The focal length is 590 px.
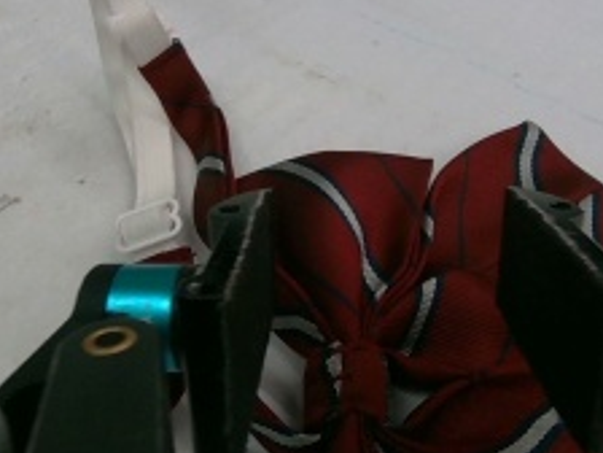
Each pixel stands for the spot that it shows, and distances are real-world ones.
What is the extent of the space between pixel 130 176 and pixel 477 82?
113mm

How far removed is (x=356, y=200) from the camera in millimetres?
139

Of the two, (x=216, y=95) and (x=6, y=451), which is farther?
(x=216, y=95)

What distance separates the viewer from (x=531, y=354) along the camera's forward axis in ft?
0.287

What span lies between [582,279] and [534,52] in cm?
15.0

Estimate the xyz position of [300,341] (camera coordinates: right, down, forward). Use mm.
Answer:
(0, 24, 125)

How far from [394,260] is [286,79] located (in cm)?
8.5

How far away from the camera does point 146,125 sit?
16.5 centimetres

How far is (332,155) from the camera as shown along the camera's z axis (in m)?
0.147

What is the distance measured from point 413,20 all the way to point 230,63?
0.230 ft

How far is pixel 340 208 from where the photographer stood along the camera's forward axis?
0.449ft

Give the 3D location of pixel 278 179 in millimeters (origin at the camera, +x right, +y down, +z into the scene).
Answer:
(-5, -12, 142)

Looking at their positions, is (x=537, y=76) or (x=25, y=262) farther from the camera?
(x=537, y=76)

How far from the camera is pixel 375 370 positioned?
0.363ft

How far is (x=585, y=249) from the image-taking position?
0.250ft

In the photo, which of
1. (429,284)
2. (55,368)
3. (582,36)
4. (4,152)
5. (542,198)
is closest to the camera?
(55,368)

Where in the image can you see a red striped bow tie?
(391, 338)

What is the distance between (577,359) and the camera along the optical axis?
2.94 inches
